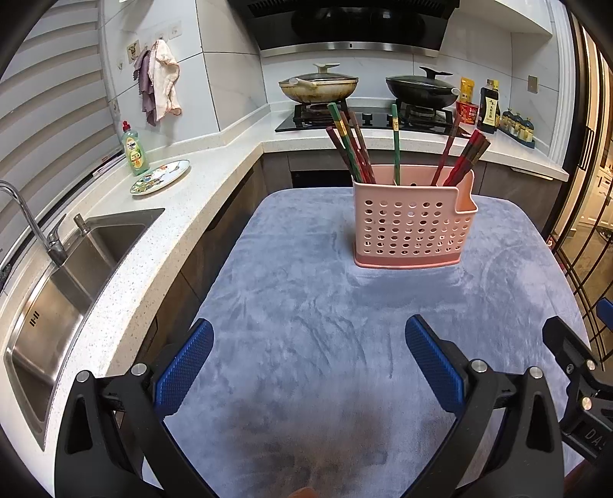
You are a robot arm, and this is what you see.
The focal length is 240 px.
Question: distance from camera to the pink holder near x=412, y=226?
Answer: 29.4 cm

Question: Can you tell me which is farther away, pixel x=458, y=276 or the green dish soap bottle near x=135, y=149?
Answer: the green dish soap bottle near x=135, y=149

Question: Length of the straight line joining the green dish soap bottle near x=135, y=149 and the pink holder near x=412, y=226?
Answer: 90.4 cm

Question: the depth at pixel x=279, y=399?
Answer: 22.8 cm

